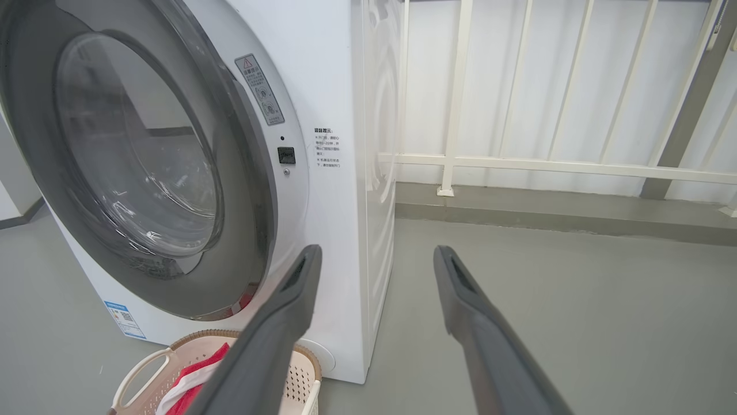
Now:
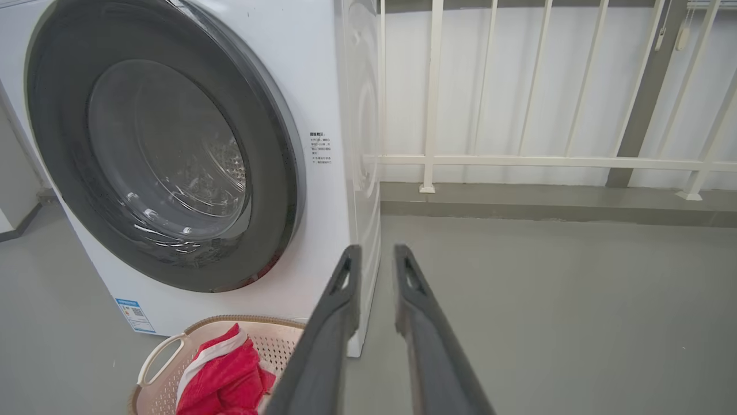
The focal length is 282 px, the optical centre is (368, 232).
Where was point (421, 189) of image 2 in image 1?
[439, 191]
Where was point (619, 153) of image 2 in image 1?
[660, 163]
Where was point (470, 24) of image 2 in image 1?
[502, 14]
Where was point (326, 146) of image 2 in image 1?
[334, 145]
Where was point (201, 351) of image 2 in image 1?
[183, 377]
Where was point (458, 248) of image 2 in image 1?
[477, 260]
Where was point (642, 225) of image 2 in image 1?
[681, 243]
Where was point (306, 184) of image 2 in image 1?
[309, 191]
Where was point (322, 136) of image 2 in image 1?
[330, 133]
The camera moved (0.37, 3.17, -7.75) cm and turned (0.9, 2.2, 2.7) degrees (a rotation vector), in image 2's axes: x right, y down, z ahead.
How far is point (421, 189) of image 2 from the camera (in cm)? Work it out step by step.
Match in image 1: (439, 191)
Lens distortion: small
Corrected for the turn = (439, 191) rotated by (-0.9, -2.2, -2.7) degrees = (426, 193)
Parallax in x = 426 - 421 = 5 px, too small to triangulate
Depth by eye: about 134.1 cm
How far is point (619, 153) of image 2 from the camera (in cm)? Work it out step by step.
Match in image 1: (660, 163)
Lens distortion: too large to triangulate
Depth by eye: about 122.6 cm
